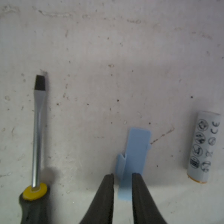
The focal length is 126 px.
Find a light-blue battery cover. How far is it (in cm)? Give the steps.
Pixel: (136, 147)
Endpoints: (119, 198), (140, 128)
Size in pixels = √((140 − 119)² + (198 − 128)²) = 73 px
Physical size ≈ 5.7 cm
Distance from the camera = focal length × physical size / size in pixels = 126 × 5.7 / 73 = 9.8 cm
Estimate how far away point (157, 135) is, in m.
0.097
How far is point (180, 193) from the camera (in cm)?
10.7
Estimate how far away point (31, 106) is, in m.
0.088
